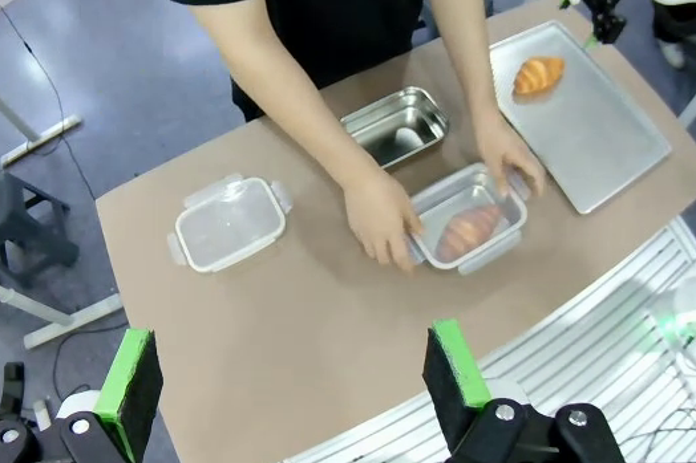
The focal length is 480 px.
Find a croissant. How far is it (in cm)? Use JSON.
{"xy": [469, 228], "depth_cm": 74.3}
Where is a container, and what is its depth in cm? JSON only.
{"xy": [230, 219], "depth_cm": 86.2}
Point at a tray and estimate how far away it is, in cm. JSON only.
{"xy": [595, 142], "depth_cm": 82.0}
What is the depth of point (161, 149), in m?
2.080
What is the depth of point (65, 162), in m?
2.145
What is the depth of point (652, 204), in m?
0.748
